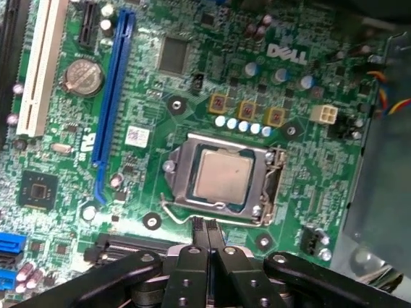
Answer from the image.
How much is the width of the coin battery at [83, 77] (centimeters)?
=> 2.2 centimeters
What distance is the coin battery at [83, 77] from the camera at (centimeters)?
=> 16.6 centimeters
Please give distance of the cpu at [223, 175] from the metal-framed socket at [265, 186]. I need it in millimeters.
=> 29 millimeters
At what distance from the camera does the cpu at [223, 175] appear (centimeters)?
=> 17.8 centimeters
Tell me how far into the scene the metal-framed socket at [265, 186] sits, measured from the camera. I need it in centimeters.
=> 18.3 centimeters
